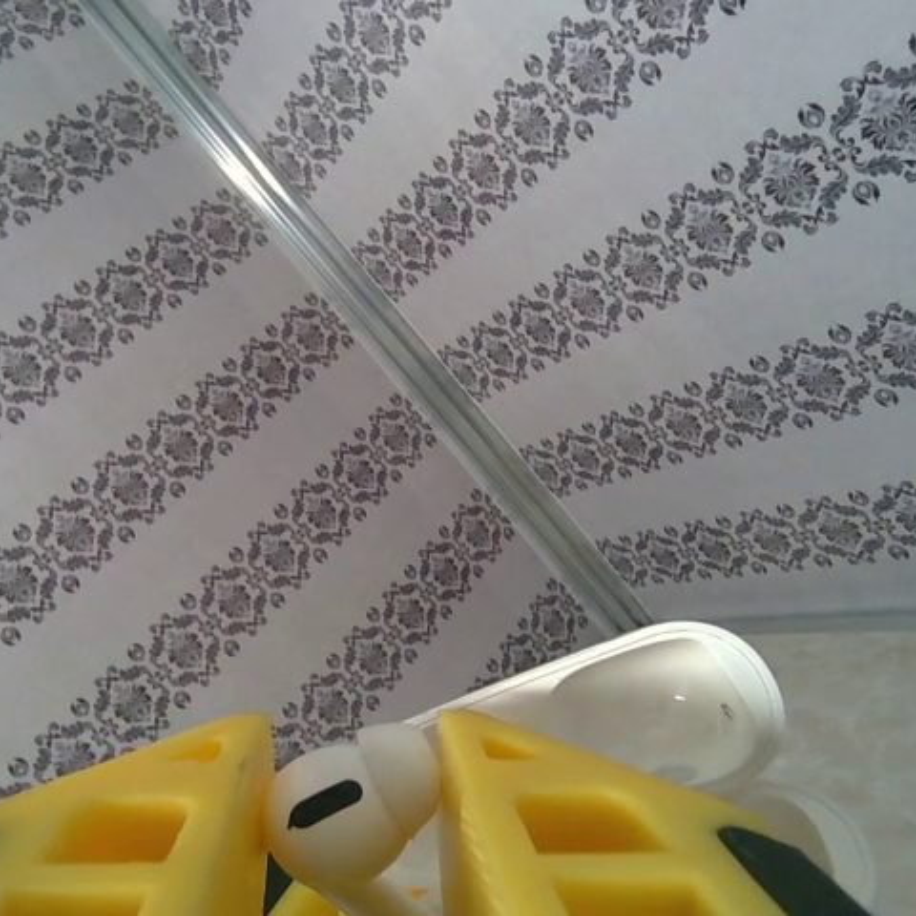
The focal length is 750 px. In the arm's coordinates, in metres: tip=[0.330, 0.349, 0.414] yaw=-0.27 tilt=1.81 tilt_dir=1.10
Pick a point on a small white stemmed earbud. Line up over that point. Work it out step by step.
Small white stemmed earbud: at (348, 802)
Where the gripper would land: (356, 749)
Gap right in the picture ≈ -0.002 m
Gap up in the picture ≈ -0.009 m
Picture right, in the arm's axes = (cos(yaw), sin(yaw)) = (cos(-0.27), sin(-0.27)) = (0.964, -0.267)
Picture up, in the arm's axes = (-sin(yaw), cos(yaw)) = (0.267, 0.964)
Move = gap right × picture right + gap up × picture up = -0.002 × (0.964, -0.267) + (-0.009) × (0.267, 0.964) = (-0.004, -0.008) m
Goal = tip + move = (0.330, 0.349) + (-0.004, -0.008) = (0.326, 0.341) m
Length of the move = √((-0.004)² + (-0.008)²) = 0.009 m
Already lined up (within 0.02 m)? 0.009 < 0.02, so yes
